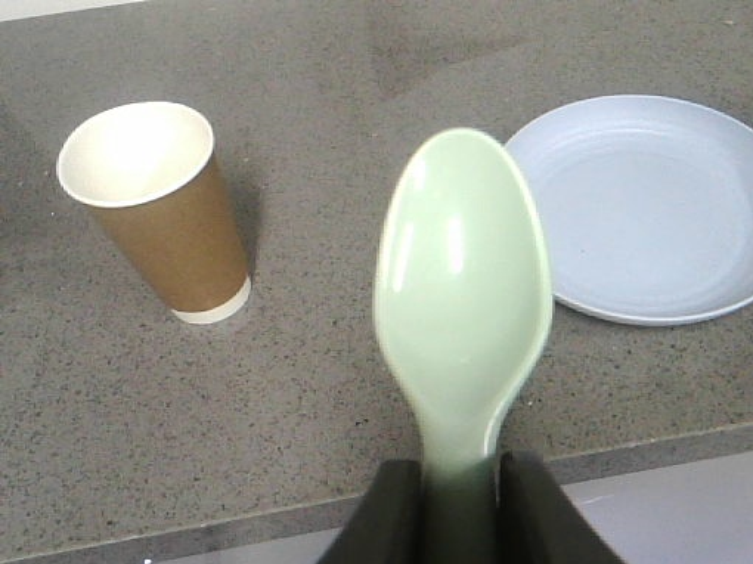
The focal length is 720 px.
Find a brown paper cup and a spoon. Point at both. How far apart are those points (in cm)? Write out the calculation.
Brown paper cup: at (136, 163), depth ≈ 45.2 cm
Spoon: at (464, 303), depth ≈ 13.2 cm
Difference across the image ≈ 21.9 cm
Depth difference = 45.2 − 13.2 = 32.0 cm
Straight-line distance = √(difference across the image² + depth difference²) = √(21.9² + 32.0²) = 38.8 cm
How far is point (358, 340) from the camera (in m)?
0.49
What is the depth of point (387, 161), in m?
0.59
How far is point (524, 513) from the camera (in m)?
0.10
